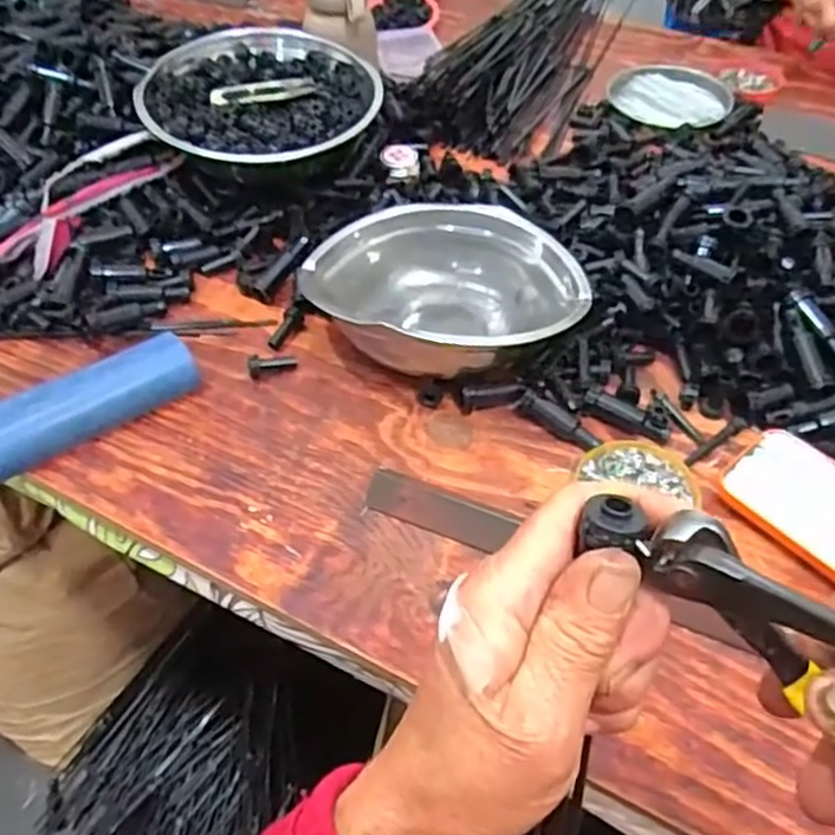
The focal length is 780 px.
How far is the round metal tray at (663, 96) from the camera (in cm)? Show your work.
Edge pixels: (607, 91), (734, 103)
Physical span ≈ 14.5 cm
Span in the image = √((734 − 607)² + (103 − 91)²) = 128 px
Depth = focal length × physical span / span in the image = 780 × 14.5 / 128 = 88.4 cm
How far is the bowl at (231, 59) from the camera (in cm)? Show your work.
Edge pixels: (132, 102), (383, 102)
Physical span ≈ 24.2 cm
Span in the image = 383 − 132 = 251 px
Depth = focal length × physical span / span in the image = 780 × 24.2 / 251 = 75.2 cm
